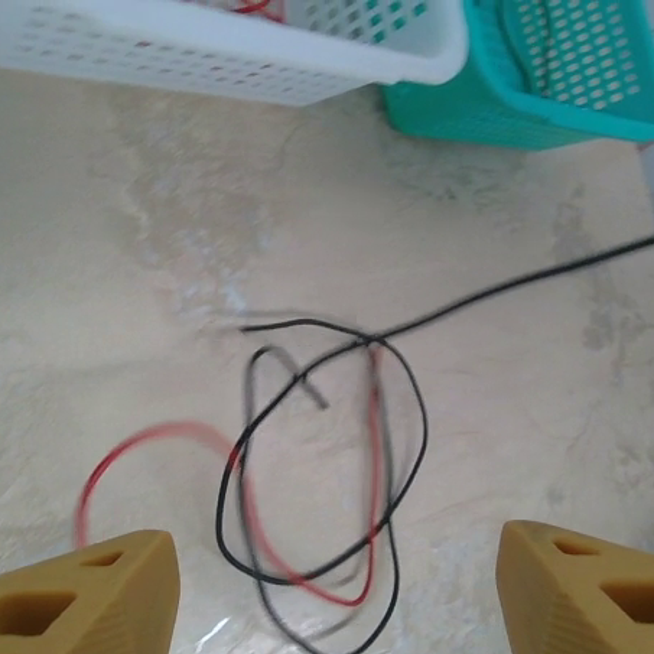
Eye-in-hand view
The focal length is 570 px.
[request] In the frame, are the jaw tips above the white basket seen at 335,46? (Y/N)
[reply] N
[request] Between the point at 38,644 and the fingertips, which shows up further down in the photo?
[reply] the point at 38,644
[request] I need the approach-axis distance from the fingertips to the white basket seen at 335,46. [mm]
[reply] approximately 206 millimetres
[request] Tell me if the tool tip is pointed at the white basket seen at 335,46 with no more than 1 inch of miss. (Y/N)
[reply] N
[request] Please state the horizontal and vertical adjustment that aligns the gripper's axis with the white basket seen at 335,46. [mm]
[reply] 1 millimetre to the right / 81 millimetres up
